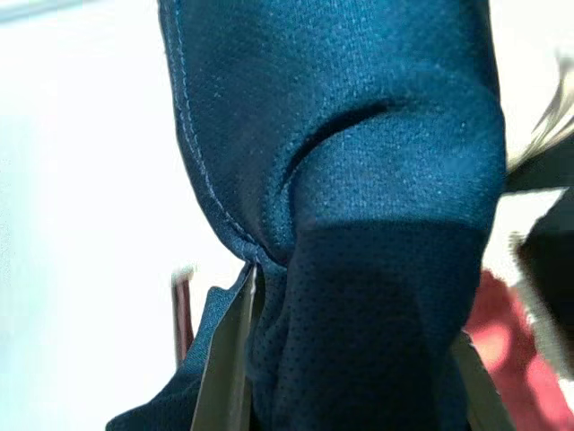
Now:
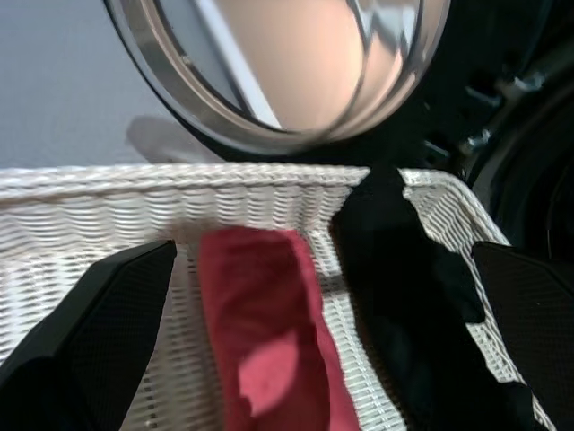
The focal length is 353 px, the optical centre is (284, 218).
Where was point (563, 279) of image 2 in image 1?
on the gripper
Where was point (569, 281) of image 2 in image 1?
on the gripper
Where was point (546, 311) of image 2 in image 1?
on the gripper
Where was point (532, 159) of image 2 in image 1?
out of view
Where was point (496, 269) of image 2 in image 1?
on the gripper
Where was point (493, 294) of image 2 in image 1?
on the gripper
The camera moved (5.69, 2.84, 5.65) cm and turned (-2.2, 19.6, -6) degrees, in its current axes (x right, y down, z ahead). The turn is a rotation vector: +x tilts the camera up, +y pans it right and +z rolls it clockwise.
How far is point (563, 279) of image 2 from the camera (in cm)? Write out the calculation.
Same point in image 1: it moves with the camera, so can't triangulate
Depth by eye: about 7.9 cm
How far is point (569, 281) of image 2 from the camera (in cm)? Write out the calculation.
Same point in image 1: it moves with the camera, so can't triangulate
Depth by eye: about 7.8 cm
